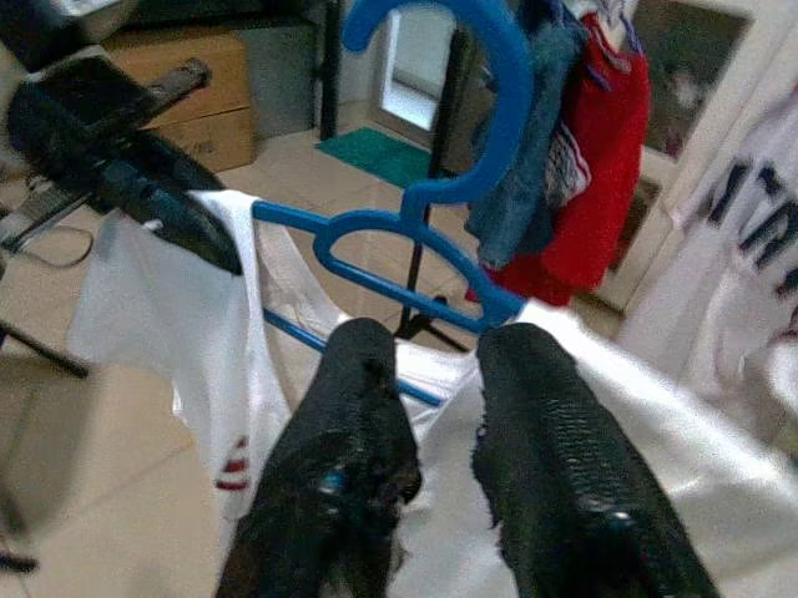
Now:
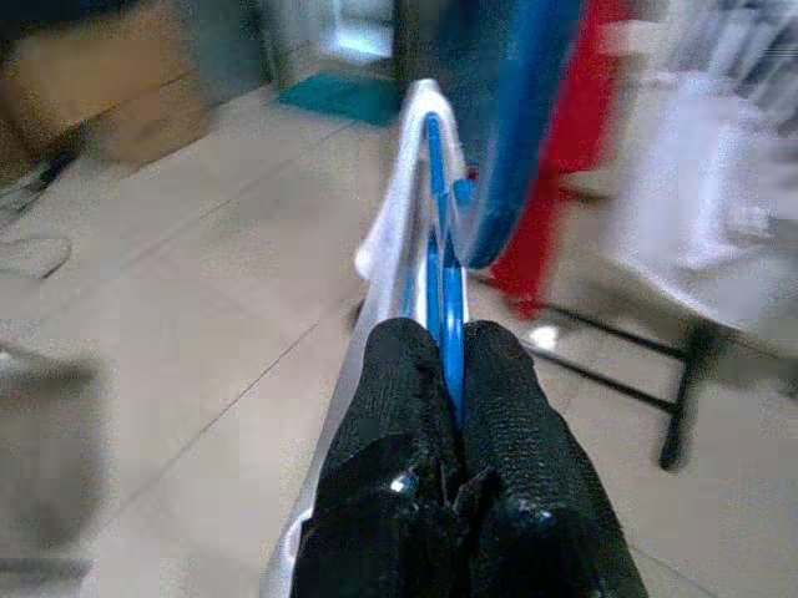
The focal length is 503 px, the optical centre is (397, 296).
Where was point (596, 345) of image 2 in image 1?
hidden
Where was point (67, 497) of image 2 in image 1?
[35, 488]
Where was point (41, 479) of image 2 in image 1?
[14, 463]
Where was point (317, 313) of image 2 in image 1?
hidden
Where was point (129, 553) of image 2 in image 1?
[81, 557]
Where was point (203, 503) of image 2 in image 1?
[165, 521]
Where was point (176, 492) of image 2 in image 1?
[141, 504]
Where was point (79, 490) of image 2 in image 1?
[48, 482]
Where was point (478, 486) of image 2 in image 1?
on the gripper
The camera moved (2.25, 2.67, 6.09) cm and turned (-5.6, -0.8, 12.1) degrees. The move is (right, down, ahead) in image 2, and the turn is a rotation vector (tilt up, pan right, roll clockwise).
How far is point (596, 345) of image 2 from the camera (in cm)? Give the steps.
Match in image 1: hidden, so can't triangulate
Estimated depth ≈ 108.2 cm
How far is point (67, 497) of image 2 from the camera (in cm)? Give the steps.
Match in image 1: (35, 488)
Lens distortion: small
Corrected for the turn = (35, 488) rotated by (5.6, 0.8, -12.1) degrees = (100, 499)
Disparity in x = 100 - 67 = 33 px
Pixels from centre = 100 - 397 = -297 px
Depth = (focal length * move right - pixels from centre * move ahead) / disparity = (503 * 2.25 - (-297) * 6.09) / 33 = (1131.75 - (-1808.73)) / 33 = 2940.48 / 33 = 89.1 cm
